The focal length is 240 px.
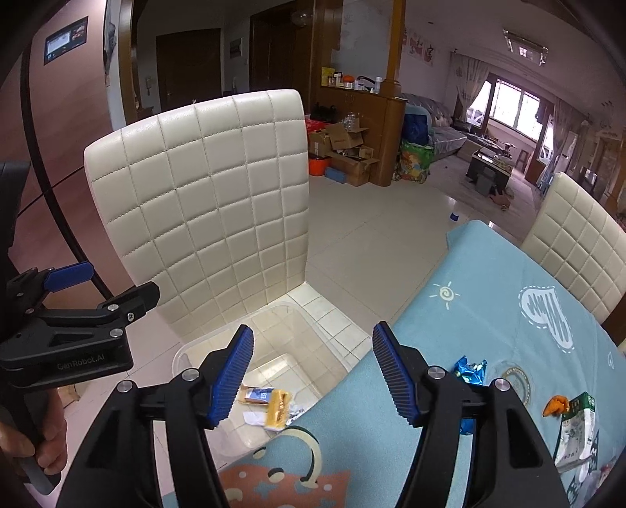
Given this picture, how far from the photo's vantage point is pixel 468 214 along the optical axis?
1.975m

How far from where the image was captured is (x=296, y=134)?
39.1 centimetres

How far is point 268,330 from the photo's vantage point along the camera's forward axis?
0.495 metres

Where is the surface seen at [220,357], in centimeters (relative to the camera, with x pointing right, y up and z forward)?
(-3.7, -3.7, 8.6)

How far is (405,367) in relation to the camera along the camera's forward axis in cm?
8.0

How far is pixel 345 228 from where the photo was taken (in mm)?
1648

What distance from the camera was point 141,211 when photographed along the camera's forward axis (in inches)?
11.32

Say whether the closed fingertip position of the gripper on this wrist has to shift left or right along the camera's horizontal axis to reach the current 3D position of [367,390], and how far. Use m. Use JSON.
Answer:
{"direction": "right", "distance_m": 0.051}

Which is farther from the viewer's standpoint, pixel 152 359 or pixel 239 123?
pixel 152 359

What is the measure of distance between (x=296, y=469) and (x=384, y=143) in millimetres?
2225

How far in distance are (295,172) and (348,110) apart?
196.2cm

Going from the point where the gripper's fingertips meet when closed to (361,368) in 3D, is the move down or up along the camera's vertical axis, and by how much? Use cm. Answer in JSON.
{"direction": "down", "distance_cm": 6.8}

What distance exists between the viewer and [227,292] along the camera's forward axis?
1.663ft

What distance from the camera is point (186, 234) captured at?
36.6cm

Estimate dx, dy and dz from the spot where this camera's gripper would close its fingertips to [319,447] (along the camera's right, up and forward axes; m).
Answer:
(0.004, -0.120, 0.034)

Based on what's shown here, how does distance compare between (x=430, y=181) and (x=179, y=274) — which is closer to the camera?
(x=179, y=274)

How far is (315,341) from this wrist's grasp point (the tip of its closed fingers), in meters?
0.318

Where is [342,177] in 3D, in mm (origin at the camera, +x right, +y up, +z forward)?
(266, 819, 2112)

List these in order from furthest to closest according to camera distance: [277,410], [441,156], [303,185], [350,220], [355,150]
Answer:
[441,156]
[355,150]
[350,220]
[303,185]
[277,410]

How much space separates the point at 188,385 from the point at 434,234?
191.4 cm

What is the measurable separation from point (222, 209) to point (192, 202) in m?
0.059

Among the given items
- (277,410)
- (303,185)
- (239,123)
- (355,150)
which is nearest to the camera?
(239,123)

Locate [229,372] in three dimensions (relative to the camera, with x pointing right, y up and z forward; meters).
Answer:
(-0.032, -0.041, 0.082)

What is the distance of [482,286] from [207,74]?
4.150 meters

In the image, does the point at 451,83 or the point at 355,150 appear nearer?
the point at 355,150

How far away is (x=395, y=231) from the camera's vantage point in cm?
165.9
